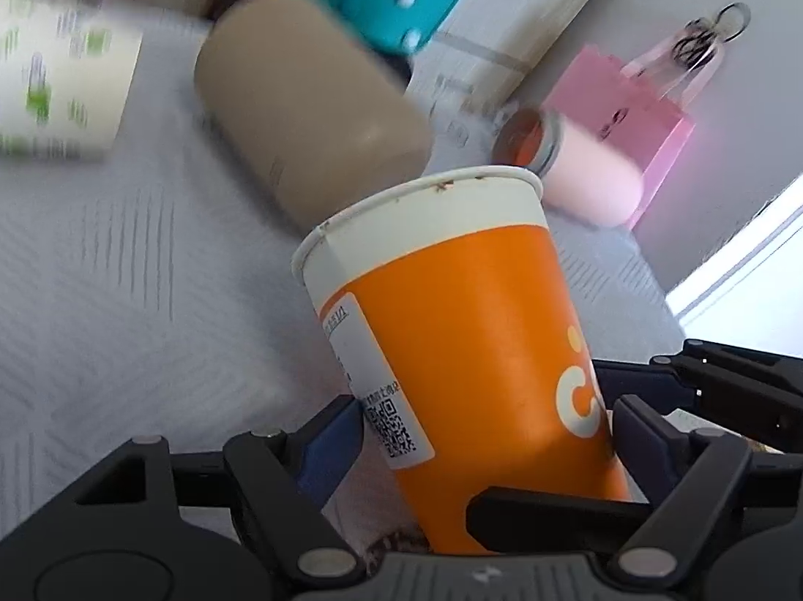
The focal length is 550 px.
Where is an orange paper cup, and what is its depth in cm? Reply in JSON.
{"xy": [470, 353], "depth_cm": 13.3}
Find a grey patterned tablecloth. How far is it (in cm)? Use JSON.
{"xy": [38, 295], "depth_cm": 13.8}
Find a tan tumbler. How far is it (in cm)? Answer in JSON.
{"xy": [309, 112], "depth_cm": 20.2}
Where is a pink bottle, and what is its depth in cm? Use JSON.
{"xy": [580, 170], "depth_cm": 37.1}
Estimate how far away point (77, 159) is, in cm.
17.7
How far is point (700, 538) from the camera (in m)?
0.06
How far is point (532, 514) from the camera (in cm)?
11.7
